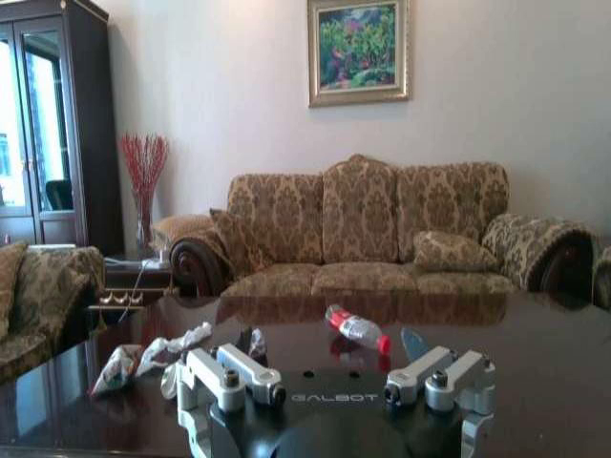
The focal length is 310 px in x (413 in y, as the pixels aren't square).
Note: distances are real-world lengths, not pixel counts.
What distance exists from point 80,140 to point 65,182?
302 mm

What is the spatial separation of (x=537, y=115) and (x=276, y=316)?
234.5 centimetres

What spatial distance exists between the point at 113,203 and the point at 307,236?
5.984 ft

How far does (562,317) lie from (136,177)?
283.7cm

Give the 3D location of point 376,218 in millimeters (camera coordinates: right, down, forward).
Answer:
(486, -76, 2209)

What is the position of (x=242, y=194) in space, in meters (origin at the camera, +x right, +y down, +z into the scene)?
(-0.505, -0.224, 2.377)

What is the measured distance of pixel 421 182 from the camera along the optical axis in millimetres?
2182

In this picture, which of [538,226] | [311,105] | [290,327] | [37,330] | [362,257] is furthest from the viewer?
[311,105]

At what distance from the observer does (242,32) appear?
2.590m

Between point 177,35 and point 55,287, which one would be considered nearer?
point 55,287

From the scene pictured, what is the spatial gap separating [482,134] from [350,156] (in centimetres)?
100.4

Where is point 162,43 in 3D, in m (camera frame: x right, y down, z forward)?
(-1.272, -1.246, 2.705)

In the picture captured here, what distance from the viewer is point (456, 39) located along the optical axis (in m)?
2.347

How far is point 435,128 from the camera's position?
2409mm

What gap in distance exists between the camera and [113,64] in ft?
9.169

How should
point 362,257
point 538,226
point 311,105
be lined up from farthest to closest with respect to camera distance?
point 311,105
point 362,257
point 538,226

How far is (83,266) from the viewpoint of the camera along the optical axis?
140.6 centimetres

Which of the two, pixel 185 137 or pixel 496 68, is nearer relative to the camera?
pixel 496 68

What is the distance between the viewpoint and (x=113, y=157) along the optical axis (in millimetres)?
2774

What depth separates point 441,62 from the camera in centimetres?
237.5

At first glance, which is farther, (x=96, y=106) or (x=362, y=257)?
(x=96, y=106)

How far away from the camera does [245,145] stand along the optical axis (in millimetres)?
2651

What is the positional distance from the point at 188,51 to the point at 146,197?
1016 millimetres
